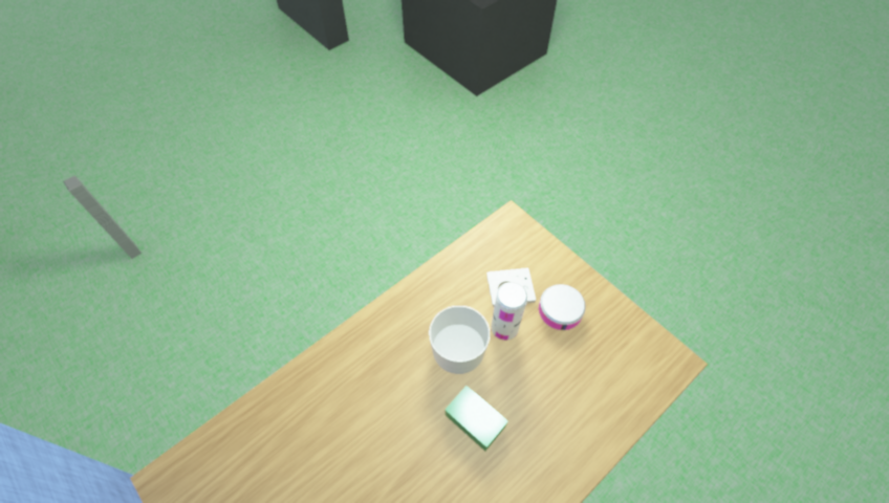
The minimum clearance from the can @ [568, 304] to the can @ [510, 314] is 4.7cm.
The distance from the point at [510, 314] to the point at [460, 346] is 13.3cm.
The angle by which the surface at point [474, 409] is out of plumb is 90 deg.
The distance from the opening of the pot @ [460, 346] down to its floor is 6.8cm.
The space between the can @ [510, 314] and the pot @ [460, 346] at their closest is 1.9cm.
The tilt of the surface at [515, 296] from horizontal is 0 deg.
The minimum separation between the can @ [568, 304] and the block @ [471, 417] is 20.1cm.
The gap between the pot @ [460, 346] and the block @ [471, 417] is 3.1cm.
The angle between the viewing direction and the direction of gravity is 33 deg.
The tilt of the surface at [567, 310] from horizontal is 0 deg.
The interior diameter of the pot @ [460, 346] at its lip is 10.3cm.
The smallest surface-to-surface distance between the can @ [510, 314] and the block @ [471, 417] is 11.9cm.
